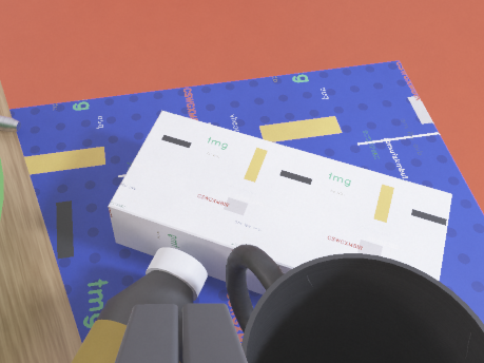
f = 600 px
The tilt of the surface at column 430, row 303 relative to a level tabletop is 90°.
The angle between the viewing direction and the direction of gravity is 35°.
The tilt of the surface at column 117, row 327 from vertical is 72°.
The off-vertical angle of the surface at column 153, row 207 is 90°.
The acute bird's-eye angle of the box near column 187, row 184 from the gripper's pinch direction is 23°.
